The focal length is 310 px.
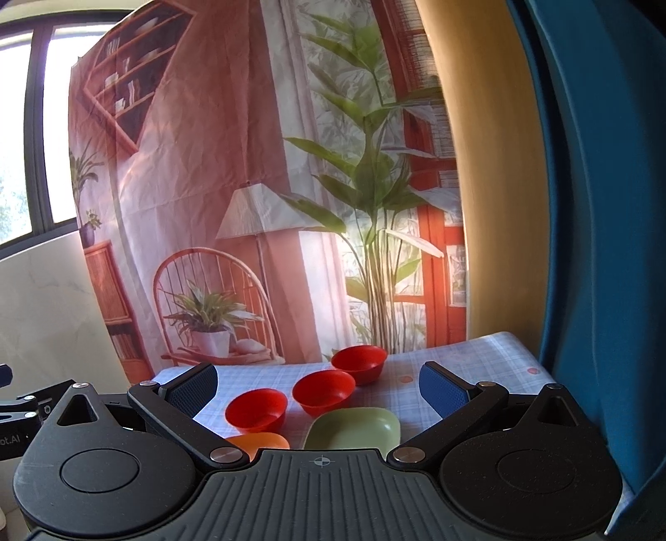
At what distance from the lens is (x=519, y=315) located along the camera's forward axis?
76.3 cm

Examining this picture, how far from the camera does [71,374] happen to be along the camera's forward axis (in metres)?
1.02

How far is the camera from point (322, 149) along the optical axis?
2.219 feet

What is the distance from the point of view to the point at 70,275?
101.9 centimetres

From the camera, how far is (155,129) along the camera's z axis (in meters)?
0.73

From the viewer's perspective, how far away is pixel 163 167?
0.77 metres

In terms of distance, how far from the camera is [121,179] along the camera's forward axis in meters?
0.82

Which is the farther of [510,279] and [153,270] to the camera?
[153,270]

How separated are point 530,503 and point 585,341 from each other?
0.57m

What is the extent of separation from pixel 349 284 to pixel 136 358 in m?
0.89

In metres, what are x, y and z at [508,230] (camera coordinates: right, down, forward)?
(0.484, -0.159, 0.706)

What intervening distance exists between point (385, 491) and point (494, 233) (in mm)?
812

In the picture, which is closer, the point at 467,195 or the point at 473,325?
the point at 467,195

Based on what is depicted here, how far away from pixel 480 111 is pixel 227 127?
64.0 centimetres

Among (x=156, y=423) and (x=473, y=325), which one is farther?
(x=473, y=325)

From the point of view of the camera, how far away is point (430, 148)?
628 mm

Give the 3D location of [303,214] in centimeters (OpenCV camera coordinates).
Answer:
(-4.7, -18.4, 73.8)

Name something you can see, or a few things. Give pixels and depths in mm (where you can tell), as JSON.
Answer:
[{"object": "green plate", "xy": [353, 429], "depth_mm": 495}, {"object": "backdrop", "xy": [200, 166], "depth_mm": 745}, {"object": "checked desk", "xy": [466, 366], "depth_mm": 605}, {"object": "orange plate", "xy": [259, 442]}]
